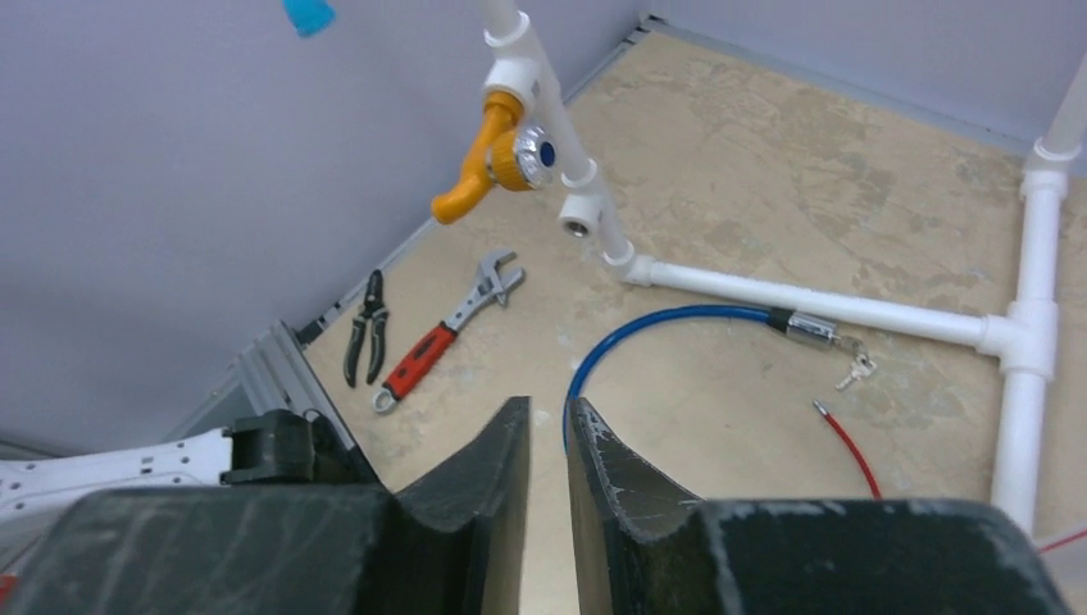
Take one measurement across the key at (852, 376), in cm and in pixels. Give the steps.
Actual size ≈ 4.0 cm
Edges: (839, 390), (869, 360)
Apparent size = √((869 − 839)² + (390 − 360)²) = 42 px
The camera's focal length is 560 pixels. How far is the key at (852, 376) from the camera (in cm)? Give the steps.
Depth = focal length × actual size / apparent size = 560 × 4.0 / 42 = 53.3 cm
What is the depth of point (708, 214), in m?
0.64
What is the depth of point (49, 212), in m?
0.57
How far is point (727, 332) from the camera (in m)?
0.57
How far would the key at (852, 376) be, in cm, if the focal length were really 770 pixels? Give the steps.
Depth = focal length × actual size / apparent size = 770 × 4.0 / 42 = 73.3 cm
